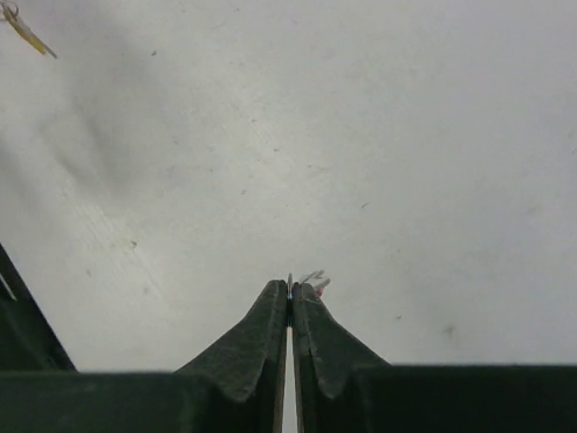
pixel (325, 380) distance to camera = 7 cm
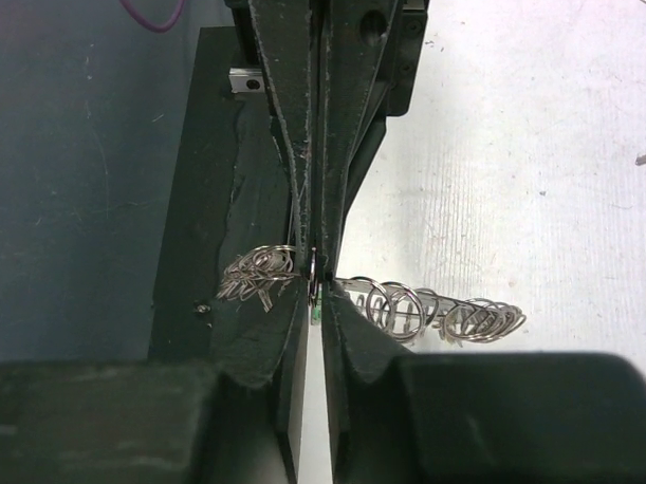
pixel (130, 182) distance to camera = 46 cm
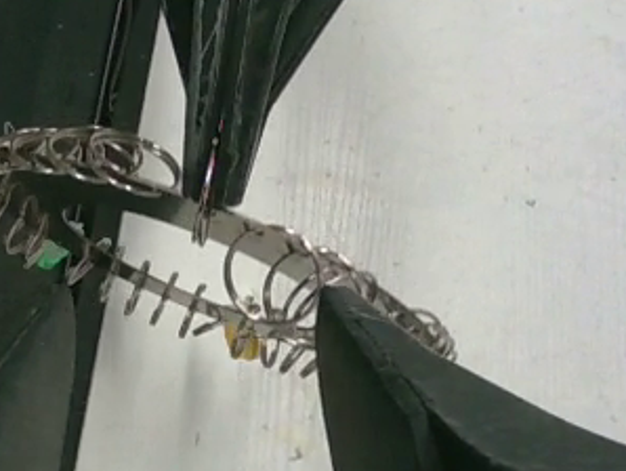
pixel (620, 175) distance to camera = 49 cm
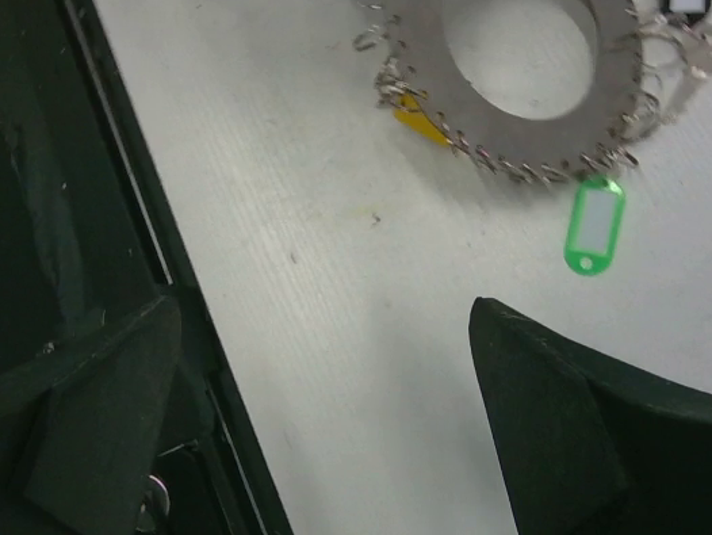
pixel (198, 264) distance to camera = 30 cm
